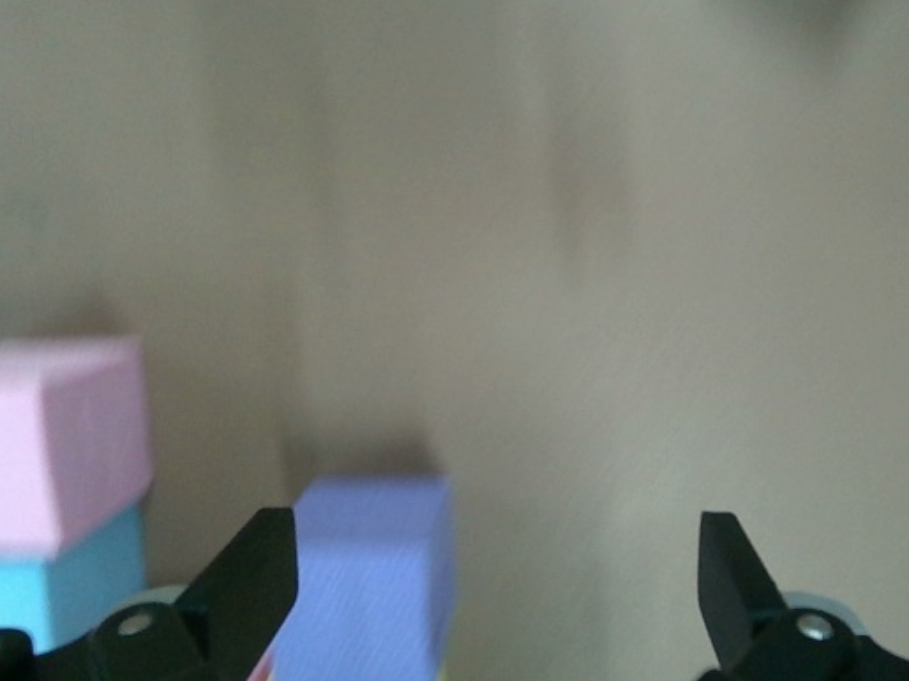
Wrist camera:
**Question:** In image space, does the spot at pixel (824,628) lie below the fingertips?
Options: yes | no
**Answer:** yes

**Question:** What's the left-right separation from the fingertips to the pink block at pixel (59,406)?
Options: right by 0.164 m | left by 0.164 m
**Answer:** left by 0.164 m

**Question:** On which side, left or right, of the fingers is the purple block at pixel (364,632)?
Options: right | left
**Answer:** left

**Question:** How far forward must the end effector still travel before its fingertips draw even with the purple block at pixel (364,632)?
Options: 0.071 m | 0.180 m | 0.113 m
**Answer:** 0.071 m

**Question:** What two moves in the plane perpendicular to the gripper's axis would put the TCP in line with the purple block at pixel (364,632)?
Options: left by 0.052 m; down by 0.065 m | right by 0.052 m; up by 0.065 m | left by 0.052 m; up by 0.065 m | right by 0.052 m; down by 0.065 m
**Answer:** left by 0.052 m; down by 0.065 m

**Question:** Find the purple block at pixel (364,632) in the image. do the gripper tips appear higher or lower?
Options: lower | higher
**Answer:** higher

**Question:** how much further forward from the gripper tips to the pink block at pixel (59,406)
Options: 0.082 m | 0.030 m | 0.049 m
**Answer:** 0.082 m

